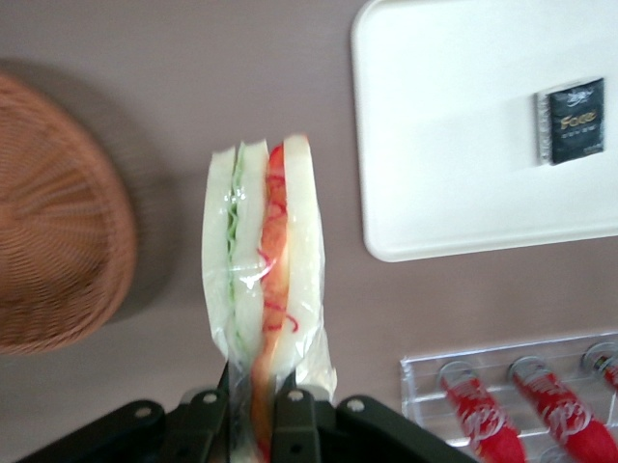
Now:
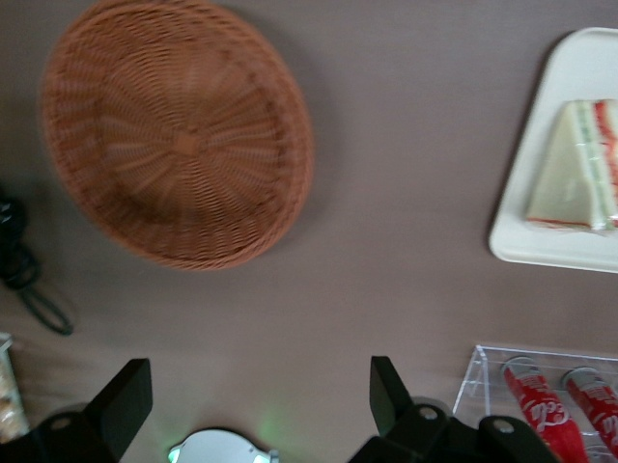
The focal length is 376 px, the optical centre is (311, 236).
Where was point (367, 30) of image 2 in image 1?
[152, 52]
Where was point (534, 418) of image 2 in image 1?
[469, 431]
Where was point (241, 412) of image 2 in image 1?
out of view
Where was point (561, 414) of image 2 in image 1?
[494, 421]
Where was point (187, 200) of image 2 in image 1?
[23, 275]
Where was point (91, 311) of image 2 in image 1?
out of view
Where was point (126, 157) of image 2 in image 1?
out of view
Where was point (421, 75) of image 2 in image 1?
[227, 85]
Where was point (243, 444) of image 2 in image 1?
out of view
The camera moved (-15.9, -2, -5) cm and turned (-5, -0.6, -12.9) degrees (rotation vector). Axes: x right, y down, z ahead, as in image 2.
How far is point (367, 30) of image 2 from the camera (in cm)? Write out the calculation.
Match in image 1: (152, 52)
Lens distortion: small
Without the rotation = (152, 52) rotated by (5, 0.6, 12.9) degrees = (199, -22)
Parallax in x = 199 - 367 = -168 px
Pixels from centre = 199 - 311 = -112 px
Depth = (focal length * move right - pixels from centre * move ahead) / parallax = (376 * (-15.9) - (-112) * (-5)) / (-168) = (-5978.4 - 560) / (-168) = -6538.4 / (-168) = 38.9 cm
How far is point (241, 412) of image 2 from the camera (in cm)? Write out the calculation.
Match in image 1: out of view, so can't triangulate
Depth ~ 65.2 cm
